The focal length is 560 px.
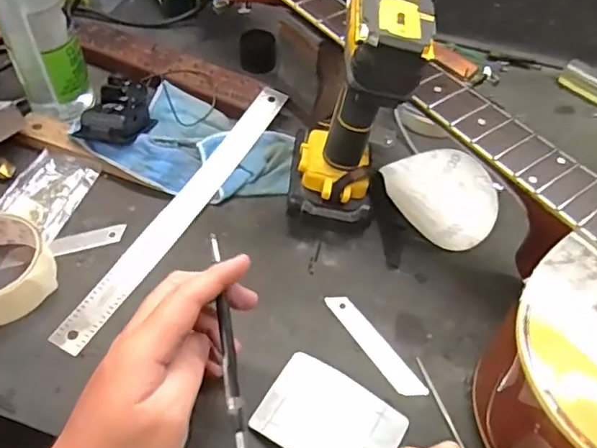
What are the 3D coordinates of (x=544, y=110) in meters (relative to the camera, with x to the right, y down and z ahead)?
(0.281, -0.130, 0.640)

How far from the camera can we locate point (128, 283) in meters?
0.462

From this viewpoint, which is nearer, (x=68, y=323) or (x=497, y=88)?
(x=68, y=323)

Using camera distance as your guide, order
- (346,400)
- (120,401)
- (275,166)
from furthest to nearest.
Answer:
(275,166), (346,400), (120,401)

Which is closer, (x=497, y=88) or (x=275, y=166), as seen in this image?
(x=275, y=166)

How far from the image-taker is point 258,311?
45.2 centimetres

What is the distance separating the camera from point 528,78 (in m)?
0.676

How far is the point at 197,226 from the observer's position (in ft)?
1.654

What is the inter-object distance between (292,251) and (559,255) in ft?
0.717

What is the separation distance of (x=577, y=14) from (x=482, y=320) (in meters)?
0.488

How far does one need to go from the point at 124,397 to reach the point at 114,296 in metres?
0.152

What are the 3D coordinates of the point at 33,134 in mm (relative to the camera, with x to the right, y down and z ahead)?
(-257, -87, 543)

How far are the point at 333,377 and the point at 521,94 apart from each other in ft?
1.399

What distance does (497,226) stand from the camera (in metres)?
0.515

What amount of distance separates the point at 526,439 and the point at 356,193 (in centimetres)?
22.9

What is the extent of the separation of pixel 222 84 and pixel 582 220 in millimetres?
385

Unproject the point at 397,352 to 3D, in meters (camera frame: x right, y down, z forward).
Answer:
(0.078, 0.101, 0.441)

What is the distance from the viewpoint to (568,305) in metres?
0.343

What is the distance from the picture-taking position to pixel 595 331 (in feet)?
1.095

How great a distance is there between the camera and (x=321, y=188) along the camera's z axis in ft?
1.589

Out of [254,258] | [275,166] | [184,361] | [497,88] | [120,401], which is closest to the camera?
[120,401]

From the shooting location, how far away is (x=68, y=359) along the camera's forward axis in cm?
42.3

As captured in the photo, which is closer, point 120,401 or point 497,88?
point 120,401
